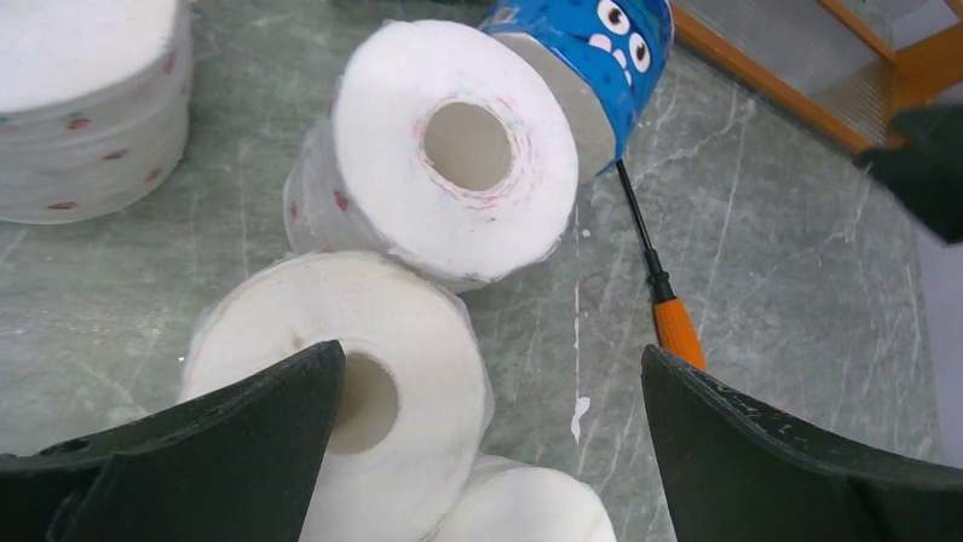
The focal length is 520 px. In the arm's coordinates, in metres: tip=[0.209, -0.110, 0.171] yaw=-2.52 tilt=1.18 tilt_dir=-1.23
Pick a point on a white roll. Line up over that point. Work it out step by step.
White roll: at (415, 411)
Where the gripper would land: (407, 366)
Offset right in the image ≈ 0.005 m
Offset up in the image ≈ -0.017 m
Image right, in the arm's axes = (cos(yaw), sin(yaw)) = (cos(-2.52), sin(-2.52)) = (-0.813, -0.582)
Image up, in the arm's axes = (-sin(yaw), cos(yaw)) = (0.582, -0.813)
Move = offset right · image right + offset up · image up = 0.005 · (-0.813, -0.582) + (-0.017) · (0.582, -0.813) = (-0.014, 0.011) m
Target = tip + move = (0.209, -0.110) + (-0.014, 0.011) = (0.195, -0.099) m
Distance to move = √((-0.014)² + 0.011²) = 0.018 m
Lined up already (within 0.02 m)? 0.018 < 0.02, so yes
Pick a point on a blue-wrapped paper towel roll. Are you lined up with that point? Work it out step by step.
Blue-wrapped paper towel roll: at (597, 42)
Where the gripper would land: (407, 366)
Offset right in the image ≈ 0.091 m
Offset up in the image ≈ 0.171 m
Image right, in the arm's axes = (cos(yaw), sin(yaw)) = (cos(-2.52), sin(-2.52)) = (-0.813, -0.582)
Image up, in the arm's axes = (-sin(yaw), cos(yaw)) = (0.582, -0.813)
Move = offset right · image right + offset up · image up = 0.091 · (-0.813, -0.582) + 0.171 · (0.582, -0.813) = (0.026, -0.192) m
Target = tip + move = (0.209, -0.110) + (0.026, -0.192) = (0.235, -0.302) m
Distance to move = √(0.026² + (-0.192)²) = 0.194 m
Lined up (within 0.02 m)? 0.194 ≥ 0.02, so no
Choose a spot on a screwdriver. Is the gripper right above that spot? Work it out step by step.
Screwdriver: at (678, 338)
Where the gripper would land: (407, 366)
Offset right in the image ≈ 0.247 m
Offset up in the image ≈ 0.036 m
Image right, in the arm's axes = (cos(yaw), sin(yaw)) = (cos(-2.52), sin(-2.52)) = (-0.813, -0.582)
Image up, in the arm's axes = (-sin(yaw), cos(yaw)) = (0.582, -0.813)
Move = offset right · image right + offset up · image up = 0.247 · (-0.813, -0.582) + 0.036 · (0.582, -0.813) = (-0.180, -0.173) m
Target = tip + move = (0.209, -0.110) + (-0.180, -0.173) = (0.029, -0.283) m
Distance to move = √((-0.180)² + (-0.173)²) = 0.250 m
Lined up (within 0.02 m)? 0.250 ≥ 0.02, so no
